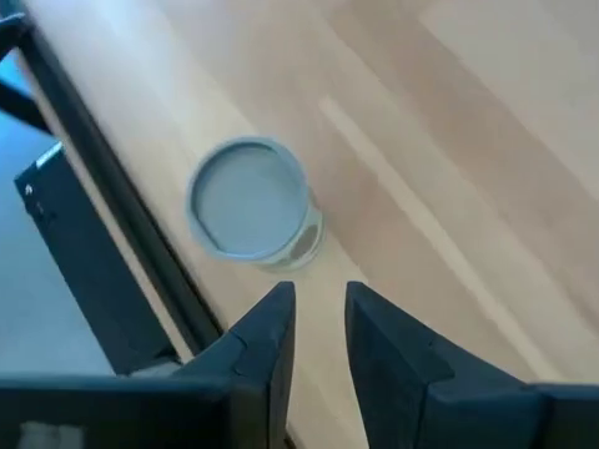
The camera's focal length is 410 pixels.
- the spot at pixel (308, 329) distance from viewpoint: 26.9 cm.
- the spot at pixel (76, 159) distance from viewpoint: 32.0 cm.
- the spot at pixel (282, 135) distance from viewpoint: 30.0 cm.
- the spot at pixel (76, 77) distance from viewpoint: 34.7 cm.
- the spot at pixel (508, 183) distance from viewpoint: 26.4 cm.
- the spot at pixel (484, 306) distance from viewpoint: 25.3 cm.
